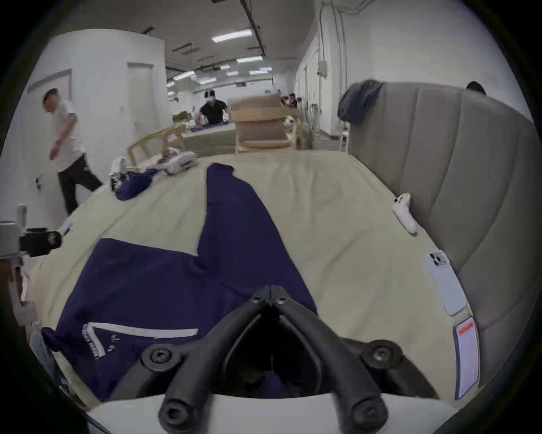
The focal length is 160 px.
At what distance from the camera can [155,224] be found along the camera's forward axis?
370 mm

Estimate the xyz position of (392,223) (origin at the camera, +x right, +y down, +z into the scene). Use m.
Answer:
(0.297, 0.014, 0.319)

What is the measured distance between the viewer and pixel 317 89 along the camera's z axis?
3.247 m

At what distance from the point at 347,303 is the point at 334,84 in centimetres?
363.0

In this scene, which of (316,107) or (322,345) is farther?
(316,107)

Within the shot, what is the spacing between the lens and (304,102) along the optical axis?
5159 millimetres

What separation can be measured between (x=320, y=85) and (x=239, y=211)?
14.218ft

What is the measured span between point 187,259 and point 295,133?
46.50 inches

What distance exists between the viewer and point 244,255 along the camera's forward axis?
10.75 inches

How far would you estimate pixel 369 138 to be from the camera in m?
0.523

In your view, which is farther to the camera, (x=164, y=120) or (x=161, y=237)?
(x=164, y=120)

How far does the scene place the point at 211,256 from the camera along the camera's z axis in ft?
0.892

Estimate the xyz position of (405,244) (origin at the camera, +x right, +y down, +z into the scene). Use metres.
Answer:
(0.291, 0.058, 0.265)

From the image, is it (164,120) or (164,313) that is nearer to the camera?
(164,313)

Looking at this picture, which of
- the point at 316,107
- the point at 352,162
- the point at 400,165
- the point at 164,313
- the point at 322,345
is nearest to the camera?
the point at 322,345

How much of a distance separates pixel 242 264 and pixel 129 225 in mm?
404

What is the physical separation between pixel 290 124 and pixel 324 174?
0.815 m

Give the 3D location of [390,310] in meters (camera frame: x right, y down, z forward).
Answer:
(0.181, 0.141, 0.172)

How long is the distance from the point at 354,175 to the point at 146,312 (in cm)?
69.4

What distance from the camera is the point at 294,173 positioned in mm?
557

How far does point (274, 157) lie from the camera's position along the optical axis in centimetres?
72.4

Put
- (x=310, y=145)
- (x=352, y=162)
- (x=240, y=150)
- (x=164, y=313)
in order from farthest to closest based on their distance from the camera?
1. (x=310, y=145)
2. (x=240, y=150)
3. (x=352, y=162)
4. (x=164, y=313)

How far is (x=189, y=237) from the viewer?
32.7 cm
